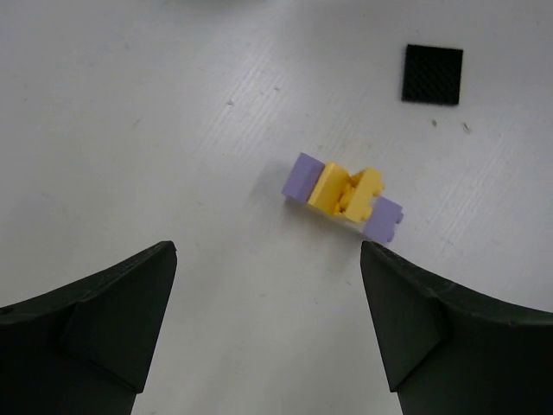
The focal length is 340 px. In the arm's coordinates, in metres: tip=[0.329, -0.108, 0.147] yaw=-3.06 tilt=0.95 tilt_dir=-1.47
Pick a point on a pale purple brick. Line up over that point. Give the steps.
Pale purple brick: pixel (308, 168)
Going straight down, the gripper lands at: (278, 241)
Offset right in the image ≈ 0.023 m
Offset up in the image ≈ 0.051 m
Image right, in the arm's axes = (cos(yaw), sin(yaw)) = (cos(-3.06), sin(-3.06)) = (-0.997, -0.082)
Image up, in the arm's axes = (-sin(yaw), cos(yaw)) = (0.082, -0.997)
Move = offset right × image right + offset up × image up = 0.023 × (-0.997, -0.082) + 0.051 × (0.082, -0.997) = (-0.019, -0.053) m
New position = tip + move = (0.329, -0.108) + (-0.019, -0.053) = (0.310, -0.161) m
Length of the move = √((-0.019)² + (-0.053)²) = 0.056 m
Already lined up (within 0.02 m)? 0.056 ≥ 0.02, so no
